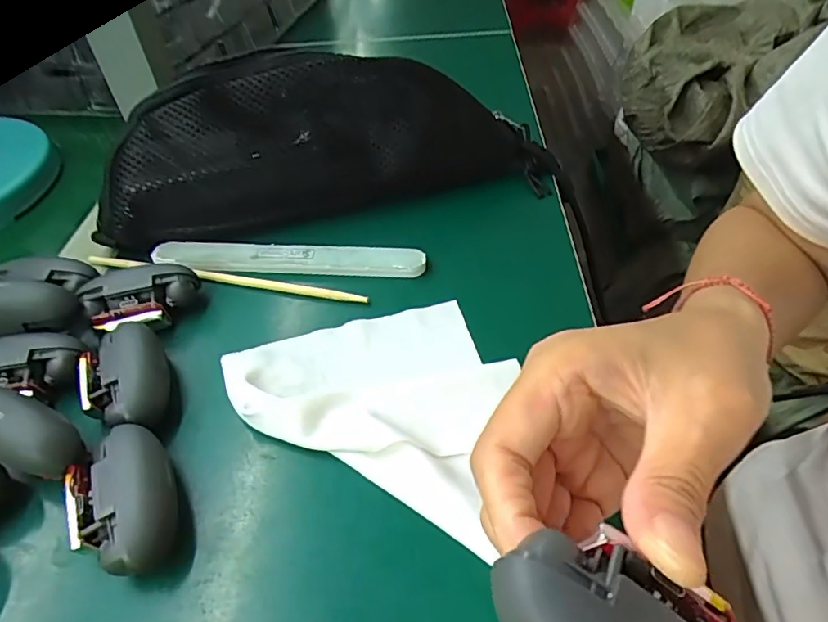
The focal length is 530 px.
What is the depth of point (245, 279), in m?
0.328
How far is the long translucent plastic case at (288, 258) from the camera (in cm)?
33.4
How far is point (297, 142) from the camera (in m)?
0.315
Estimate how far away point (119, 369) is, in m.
0.254
